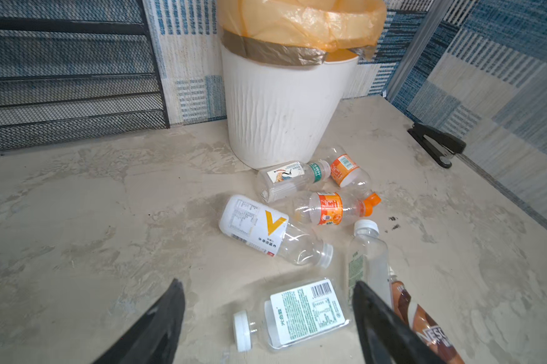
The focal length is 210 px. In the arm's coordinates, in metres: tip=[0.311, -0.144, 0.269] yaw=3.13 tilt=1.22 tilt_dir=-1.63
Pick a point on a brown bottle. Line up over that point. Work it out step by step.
Brown bottle: at (409, 311)
Going straight down, the gripper lands at: (243, 348)
Error right in the picture ~ 0.229 m
Error up in the picture ~ 0.036 m
Picture right, in the arm's axes = (cos(yaw), sin(yaw)) = (cos(3.13), sin(3.13)) = (-1.000, 0.012)
Picture up, in the arm's axes = (-sin(yaw), cos(yaw)) = (-0.012, -1.000)
Move = error right * picture right + error up * picture up = 0.229 * (-1.000, 0.012) + 0.036 * (-0.012, -1.000) = (-0.229, -0.033) m
Goal = tip + move = (0.311, -0.144) + (-0.229, -0.033) = (0.082, -0.177) m
Length of the move = sqrt((-0.229)**2 + (-0.033)**2) = 0.231 m
Lined up already (within 0.02 m)? 0.231 >= 0.02, so no
